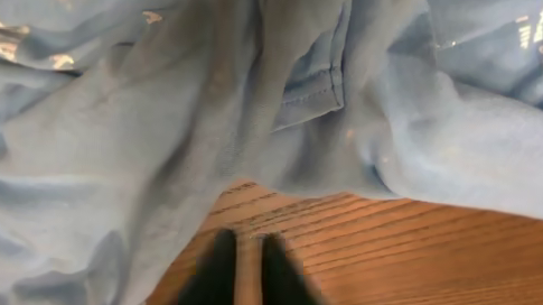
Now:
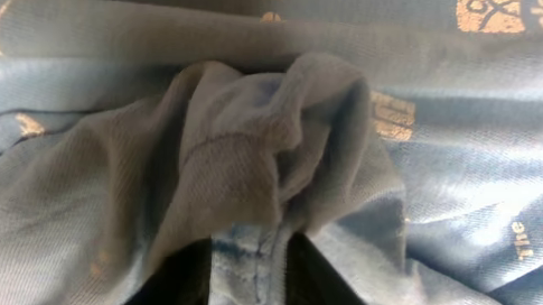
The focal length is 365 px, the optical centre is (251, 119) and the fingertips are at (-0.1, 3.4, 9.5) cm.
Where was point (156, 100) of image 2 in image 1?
out of view
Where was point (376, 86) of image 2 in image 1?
out of view
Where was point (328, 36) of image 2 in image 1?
out of view
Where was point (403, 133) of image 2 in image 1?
out of view
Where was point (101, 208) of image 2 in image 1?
[211, 48]
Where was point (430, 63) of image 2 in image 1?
out of view
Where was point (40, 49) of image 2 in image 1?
out of view
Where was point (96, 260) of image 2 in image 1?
[214, 82]
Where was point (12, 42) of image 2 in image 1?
out of view
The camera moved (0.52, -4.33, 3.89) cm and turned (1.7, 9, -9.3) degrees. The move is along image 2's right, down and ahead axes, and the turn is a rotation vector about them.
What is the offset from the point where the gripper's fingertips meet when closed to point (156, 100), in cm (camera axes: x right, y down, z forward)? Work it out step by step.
In image 1: out of view, so can't triangulate
Estimated depth ≈ 8.7 cm
Right of the camera = (x - centre x) * depth / focal length = (156 - 251) * 8.7 / 365 = -2.3 cm
Down from the camera = (y - centre y) * depth / focal length = (100 - 119) * 8.7 / 365 = -0.5 cm
Offset = (right, down, depth) - fingertips = (-2.3, -0.5, 8.7) - (-0.1, 3.4, 9.5) = (-2.2, -3.9, -0.8) cm
Would closing now pinch that exact spot? no
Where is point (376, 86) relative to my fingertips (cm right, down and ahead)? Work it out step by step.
In image 1: out of view, so can't triangulate
Estimated depth ≈ 9.3 cm
Right of the camera = (x - centre x) * depth / focal length = (376 - 251) * 9.3 / 365 = 3.2 cm
Down from the camera = (y - centre y) * depth / focal length = (86 - 119) * 9.3 / 365 = -0.8 cm
Offset = (right, down, depth) - fingertips = (3.2, -0.8, 9.3) - (-0.1, 3.4, 9.5) = (3.3, -4.2, -0.2) cm
Would closing now pinch that exact spot? no
